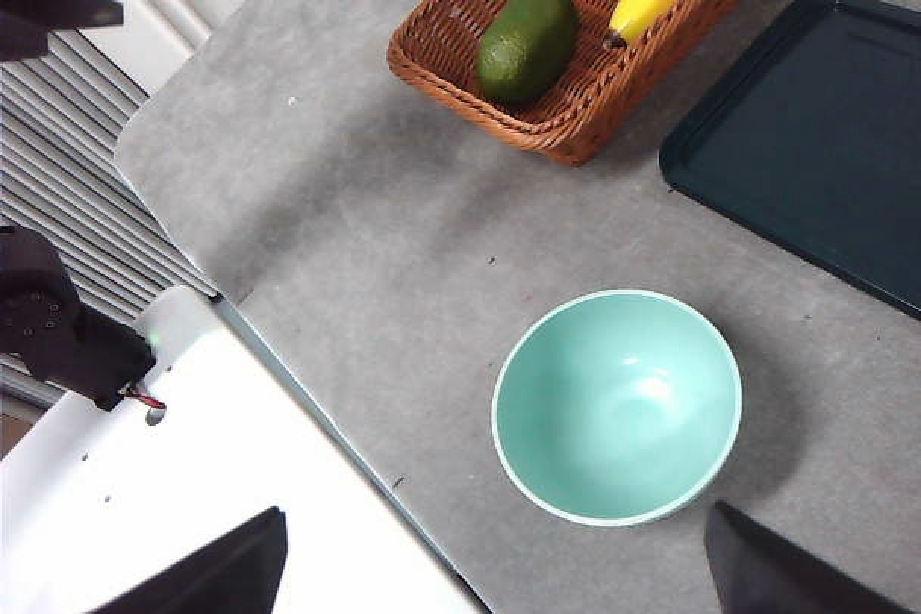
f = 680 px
Prompt: Which half of the photo should I crop off to remove the part of the dark tray at pixel column 829, row 143, right or left?
Response: right

Prompt: Turning the image 90 degrees counterclockwise, in which half would the dark tray at pixel column 829, row 143 land, bottom or top?
Response: top

